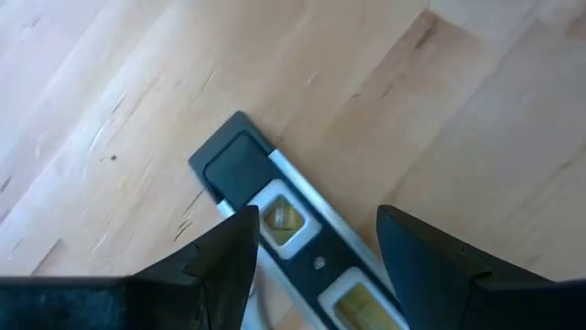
1. whats the distance gripper tips -> the black-yellow level seen at (274,211)
about 3.9 cm
